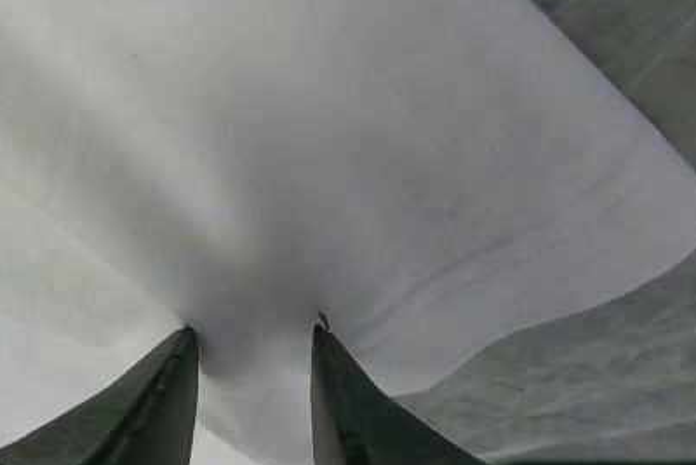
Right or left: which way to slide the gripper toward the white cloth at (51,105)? Left.
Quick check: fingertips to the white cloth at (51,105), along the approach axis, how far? Approximately 0.014 meters.
